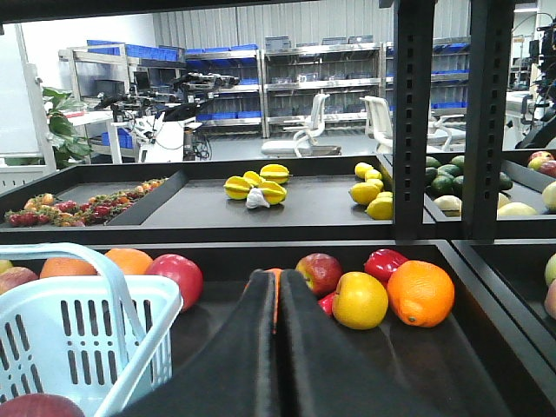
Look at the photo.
Compared to the surface at x=32, y=309, how much farther from the lens is the surface at x=486, y=85? Measure in millimeters.
Answer: 220 millimetres
How much is the distance from the surface at x=409, y=394 to the surface at x=486, y=85? Measure in millimeters.
Answer: 727 millimetres
How far back from the lens is the surface at x=480, y=148? Measure in millimeters.
Answer: 731 millimetres
what is distance between the surface at x=209, y=207 and the surface at x=480, y=148
Measure in millimeters.
Answer: 761 millimetres
Measure the surface at x=483, y=188 to the surface at x=32, y=309, straight line. Measure in millimeters.
Answer: 684 millimetres
Which one is closer up, the surface at x=483, y=188 or the surface at x=15, y=307?
Answer: the surface at x=15, y=307
